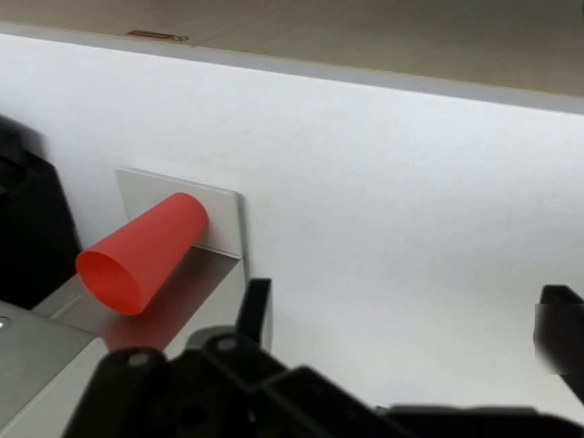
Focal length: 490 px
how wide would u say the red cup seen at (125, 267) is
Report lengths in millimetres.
77 mm
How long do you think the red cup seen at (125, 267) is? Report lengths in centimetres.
16.0 cm
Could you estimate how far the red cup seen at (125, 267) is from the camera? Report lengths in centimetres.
50.3 cm
